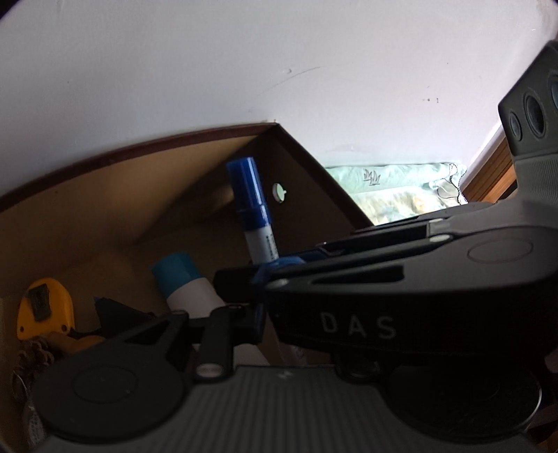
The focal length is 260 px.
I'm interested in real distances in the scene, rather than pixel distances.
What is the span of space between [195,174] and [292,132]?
9.7cm

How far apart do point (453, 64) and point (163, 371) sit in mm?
383

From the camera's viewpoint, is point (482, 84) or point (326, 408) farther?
point (482, 84)

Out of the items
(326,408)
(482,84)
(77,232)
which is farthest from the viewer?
(482,84)

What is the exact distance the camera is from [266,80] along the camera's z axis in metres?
0.177

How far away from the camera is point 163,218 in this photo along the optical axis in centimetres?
21.8

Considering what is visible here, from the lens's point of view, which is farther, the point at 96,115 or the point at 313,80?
the point at 313,80

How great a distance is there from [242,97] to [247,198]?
0.375 ft

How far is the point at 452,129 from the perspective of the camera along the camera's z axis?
0.344 meters

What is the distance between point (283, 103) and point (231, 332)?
186mm

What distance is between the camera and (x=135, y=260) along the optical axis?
209mm

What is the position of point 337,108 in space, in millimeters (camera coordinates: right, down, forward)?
(49, -120, 229)

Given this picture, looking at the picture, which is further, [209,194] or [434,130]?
[434,130]

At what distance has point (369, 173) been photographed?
12.33 inches

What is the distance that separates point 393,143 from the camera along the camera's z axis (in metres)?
0.312

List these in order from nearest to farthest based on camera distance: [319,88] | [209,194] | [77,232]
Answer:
1. [77,232]
2. [319,88]
3. [209,194]

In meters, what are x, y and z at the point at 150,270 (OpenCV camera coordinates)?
(-0.123, 0.036, 0.208)

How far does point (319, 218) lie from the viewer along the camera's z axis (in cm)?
19.8

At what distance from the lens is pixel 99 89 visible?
118 mm

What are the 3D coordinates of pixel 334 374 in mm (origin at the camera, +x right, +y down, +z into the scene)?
(12, 36, 58)

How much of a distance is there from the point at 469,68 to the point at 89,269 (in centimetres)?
50.8

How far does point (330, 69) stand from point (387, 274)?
7.75 inches

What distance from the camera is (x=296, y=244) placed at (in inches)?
9.31
